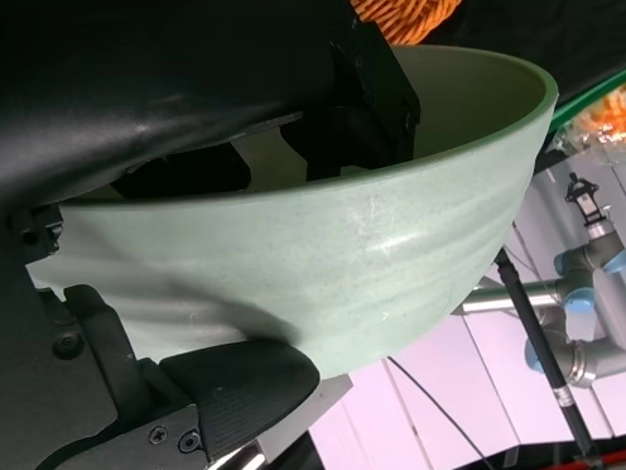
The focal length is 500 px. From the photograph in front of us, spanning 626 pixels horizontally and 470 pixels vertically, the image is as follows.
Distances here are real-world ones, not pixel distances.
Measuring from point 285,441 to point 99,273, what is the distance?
4.702 feet

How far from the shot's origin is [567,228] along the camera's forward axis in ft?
4.527

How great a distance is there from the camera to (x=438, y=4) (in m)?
0.287

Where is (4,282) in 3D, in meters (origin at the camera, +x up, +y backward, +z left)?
(-0.006, -0.064, 0.039)

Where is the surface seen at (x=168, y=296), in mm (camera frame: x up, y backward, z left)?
(-12, -95, 27)

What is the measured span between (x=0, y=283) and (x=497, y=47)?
0.800 meters

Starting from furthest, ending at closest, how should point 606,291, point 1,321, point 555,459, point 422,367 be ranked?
point 555,459 > point 422,367 > point 606,291 > point 1,321

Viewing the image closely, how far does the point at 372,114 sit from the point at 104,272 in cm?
6.1

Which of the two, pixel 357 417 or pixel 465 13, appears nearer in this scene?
pixel 465 13

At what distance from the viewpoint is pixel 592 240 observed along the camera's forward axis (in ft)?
3.912

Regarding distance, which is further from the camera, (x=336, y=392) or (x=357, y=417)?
(x=357, y=417)

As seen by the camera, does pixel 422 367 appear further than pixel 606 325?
Yes

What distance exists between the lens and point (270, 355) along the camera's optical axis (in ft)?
0.306

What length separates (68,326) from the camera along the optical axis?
0.069 metres

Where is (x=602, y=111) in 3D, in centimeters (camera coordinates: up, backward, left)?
(19.1, -73.5, -45.0)

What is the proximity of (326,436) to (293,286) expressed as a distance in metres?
2.367

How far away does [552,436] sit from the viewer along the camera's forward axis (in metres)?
1.636

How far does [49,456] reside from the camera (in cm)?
6.7

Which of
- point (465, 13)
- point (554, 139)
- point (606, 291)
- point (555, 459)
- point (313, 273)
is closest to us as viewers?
point (313, 273)

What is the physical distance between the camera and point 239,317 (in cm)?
9.8

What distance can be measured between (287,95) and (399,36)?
0.262m

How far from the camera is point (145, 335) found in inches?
4.17

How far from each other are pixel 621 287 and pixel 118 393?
1512 millimetres
